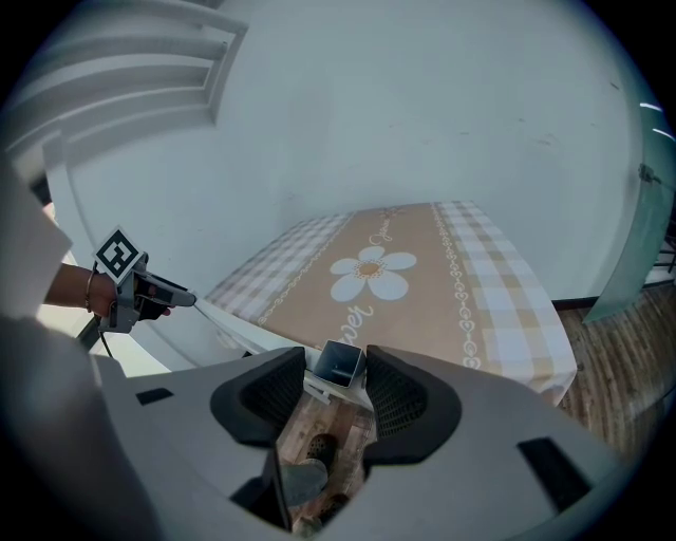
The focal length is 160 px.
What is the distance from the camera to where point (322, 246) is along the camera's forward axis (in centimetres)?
46.1

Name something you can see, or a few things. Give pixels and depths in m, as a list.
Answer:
- open square tube [340, 362]: 0.101 m

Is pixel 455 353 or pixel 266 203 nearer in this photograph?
pixel 455 353

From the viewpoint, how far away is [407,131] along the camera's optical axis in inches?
18.79

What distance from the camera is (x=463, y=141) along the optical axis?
410mm

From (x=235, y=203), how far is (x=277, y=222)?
32.3 centimetres

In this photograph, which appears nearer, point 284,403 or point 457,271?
point 284,403

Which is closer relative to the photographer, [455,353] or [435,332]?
[455,353]

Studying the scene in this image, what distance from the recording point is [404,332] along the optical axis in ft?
0.597

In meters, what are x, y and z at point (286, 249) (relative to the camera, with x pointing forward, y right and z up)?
(0.529, -0.172, 0.064)

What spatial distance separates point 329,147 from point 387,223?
1.576 ft

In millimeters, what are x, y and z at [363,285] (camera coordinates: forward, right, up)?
(275, 47, -30)

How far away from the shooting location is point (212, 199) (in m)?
0.781

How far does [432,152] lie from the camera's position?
487 millimetres

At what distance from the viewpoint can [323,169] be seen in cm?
69.6

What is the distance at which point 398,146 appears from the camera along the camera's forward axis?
52.4cm

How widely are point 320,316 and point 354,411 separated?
0.764 meters

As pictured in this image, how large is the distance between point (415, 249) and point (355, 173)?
0.523 metres
